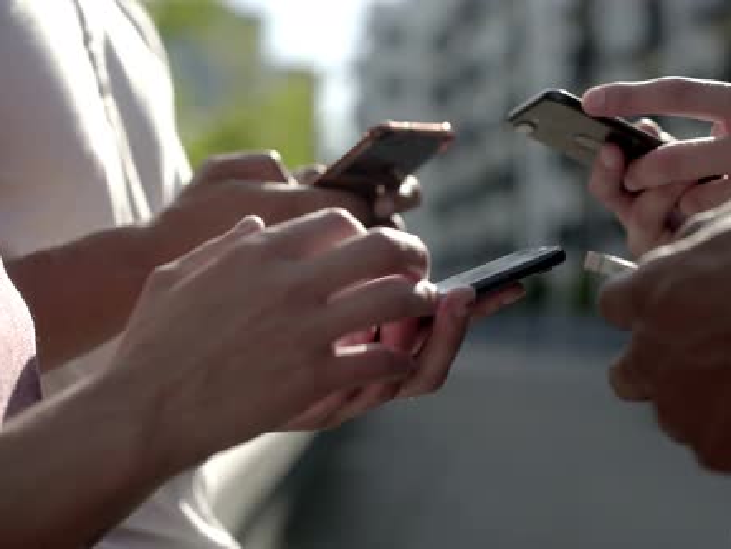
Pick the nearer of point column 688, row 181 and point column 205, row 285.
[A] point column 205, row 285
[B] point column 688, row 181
[A] point column 205, row 285

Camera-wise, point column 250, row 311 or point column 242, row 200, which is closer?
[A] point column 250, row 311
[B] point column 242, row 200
[A] point column 250, row 311

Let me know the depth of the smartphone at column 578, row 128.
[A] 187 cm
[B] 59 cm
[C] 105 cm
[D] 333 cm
[C] 105 cm

